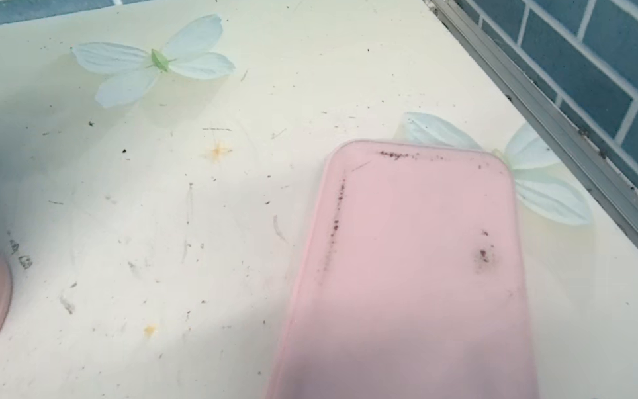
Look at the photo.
the pink slab at x=409, y=319 depth:
163 mm
measured depth of the surface at x=500, y=244:
179 mm
farthest of the surface at x=534, y=200 and the surface at x=357, y=278:
the surface at x=534, y=200
the surface at x=204, y=206 depth from viewpoint:
241 mm
line length the pink slab at x=409, y=319 to the surface at x=475, y=74:
199 mm
viewer distance to the surface at x=635, y=155:
281 mm
the surface at x=367, y=81 distance from lens:
302 mm
